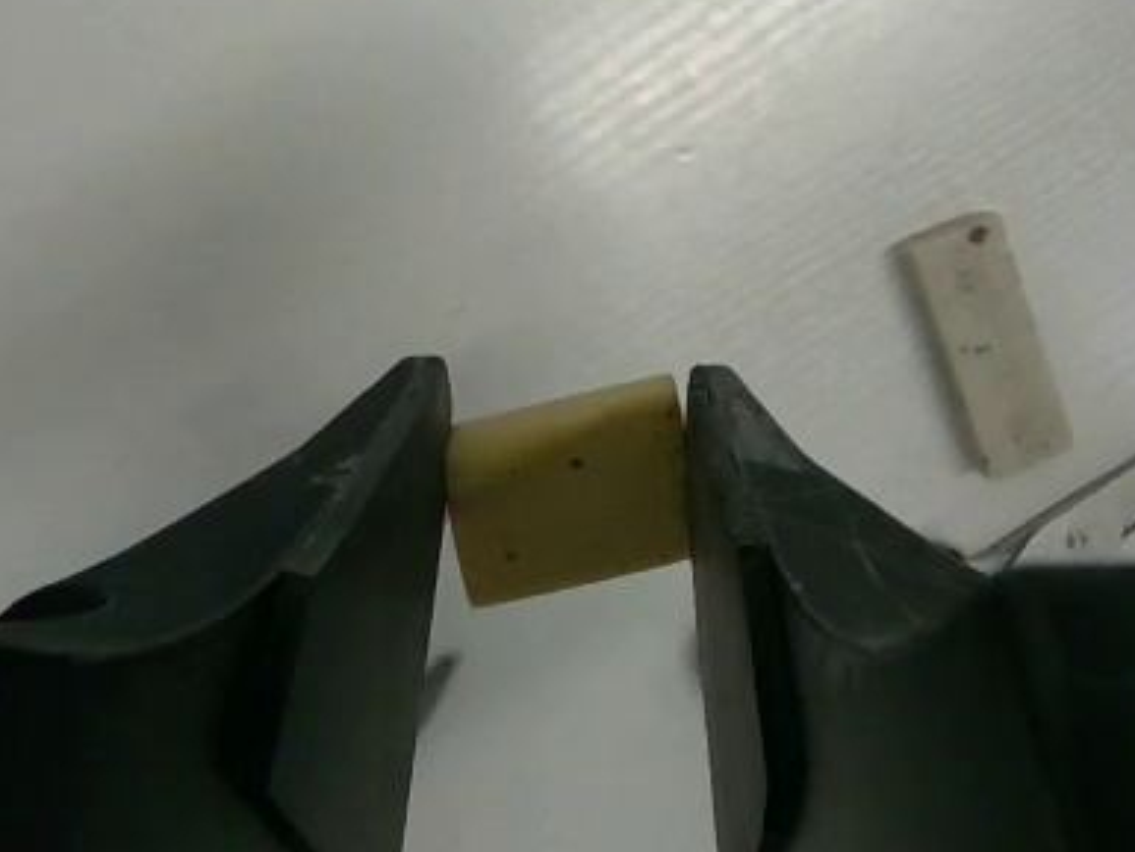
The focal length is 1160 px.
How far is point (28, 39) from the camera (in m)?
0.22
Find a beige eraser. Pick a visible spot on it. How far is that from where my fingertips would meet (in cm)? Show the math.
Where the fingertips would meet: pixel (563, 384), depth ≈ 14.9 cm
Beige eraser: pixel (564, 490), depth ≈ 14.2 cm
Forward = object depth - fingertip depth = 14.2 - 14.9 = -0.7 cm
Right of the fingertips ≈ 0.0 cm
Down from the fingertips ≈ 1.2 cm
Distance = √(forward² + right² + down²) = √((-0.7)² + 0.0² + 1.2²) = 1.4 cm
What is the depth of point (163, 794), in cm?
5.8
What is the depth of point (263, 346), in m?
0.23
